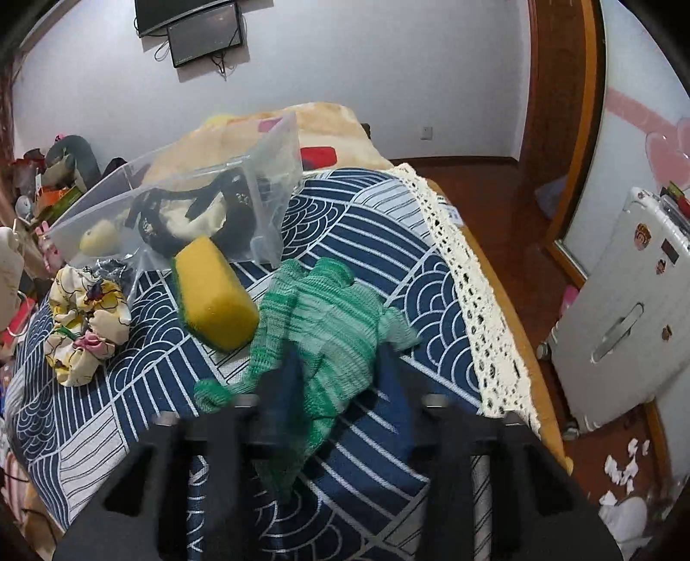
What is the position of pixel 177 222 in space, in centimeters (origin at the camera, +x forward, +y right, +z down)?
(14.6, -10.3, -4.2)

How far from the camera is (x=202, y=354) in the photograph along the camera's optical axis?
13.0 cm

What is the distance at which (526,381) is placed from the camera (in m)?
0.105

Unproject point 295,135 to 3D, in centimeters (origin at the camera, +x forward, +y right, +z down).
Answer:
(22.9, -4.2, -14.8)

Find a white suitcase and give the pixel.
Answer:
(625, 311)

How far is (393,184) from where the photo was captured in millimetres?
219

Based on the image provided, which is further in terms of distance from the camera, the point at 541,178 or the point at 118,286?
the point at 541,178

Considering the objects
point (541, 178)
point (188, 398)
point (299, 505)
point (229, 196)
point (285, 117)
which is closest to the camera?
point (299, 505)

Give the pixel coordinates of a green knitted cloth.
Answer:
(319, 311)

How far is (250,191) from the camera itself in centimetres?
13.3

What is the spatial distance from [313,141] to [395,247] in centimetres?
53.7

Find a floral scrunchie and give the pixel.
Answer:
(84, 319)

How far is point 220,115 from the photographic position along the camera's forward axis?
1.169 meters

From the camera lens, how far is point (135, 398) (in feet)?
0.361

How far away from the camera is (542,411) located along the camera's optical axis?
10.0cm

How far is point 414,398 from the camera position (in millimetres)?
76

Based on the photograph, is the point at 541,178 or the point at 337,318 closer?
the point at 337,318

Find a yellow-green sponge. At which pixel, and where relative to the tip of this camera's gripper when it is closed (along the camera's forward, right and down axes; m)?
(214, 294), offset (-0.020, -0.056, -0.033)

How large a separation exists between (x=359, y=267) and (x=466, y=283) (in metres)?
0.065

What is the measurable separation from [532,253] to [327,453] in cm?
131.2

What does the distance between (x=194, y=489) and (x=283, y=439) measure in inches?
2.79
